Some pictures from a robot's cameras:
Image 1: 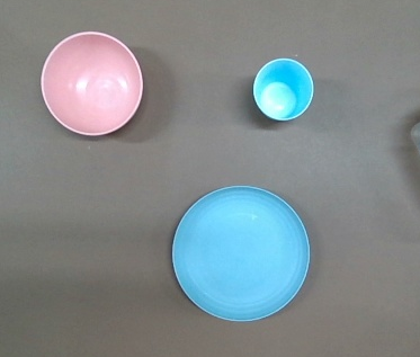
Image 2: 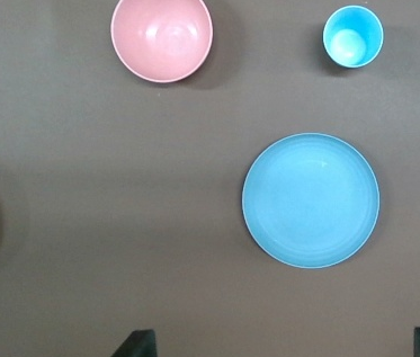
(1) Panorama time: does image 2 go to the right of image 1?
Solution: No
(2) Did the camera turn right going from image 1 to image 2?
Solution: No
